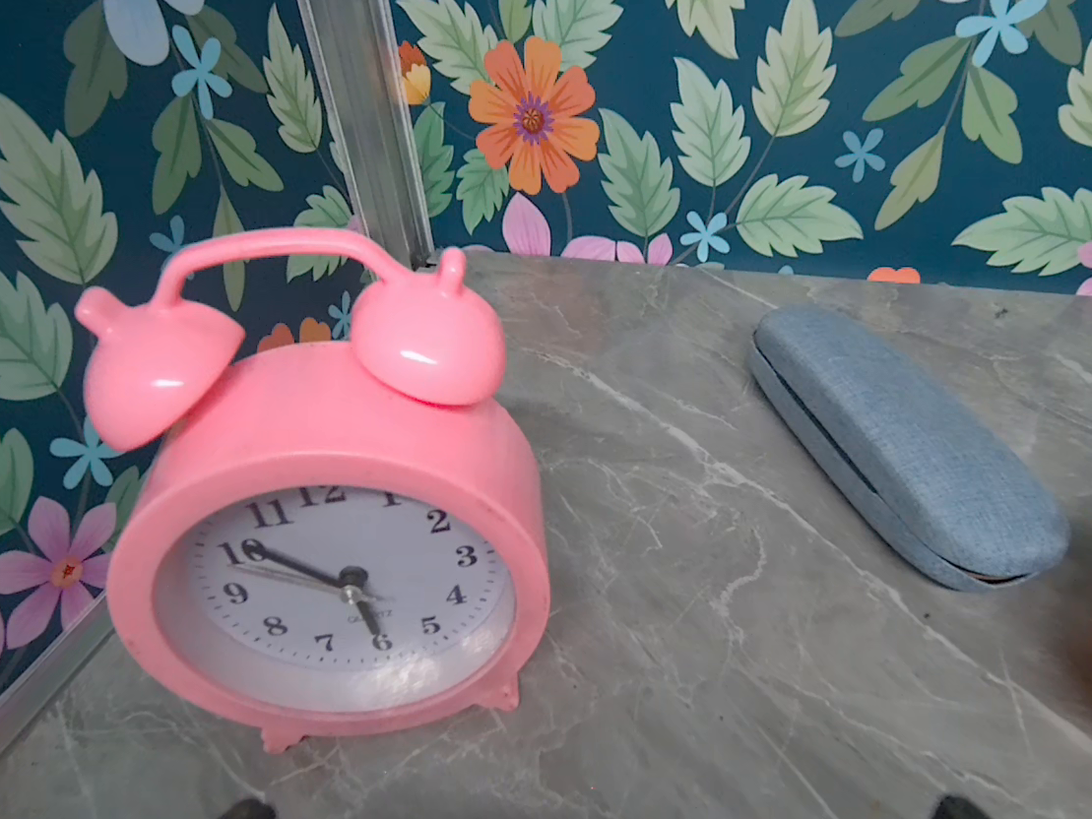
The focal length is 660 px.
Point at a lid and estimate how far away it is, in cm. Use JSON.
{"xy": [931, 459], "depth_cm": 24.5}
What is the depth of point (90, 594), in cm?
29.2
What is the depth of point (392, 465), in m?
0.146
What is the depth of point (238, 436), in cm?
14.6
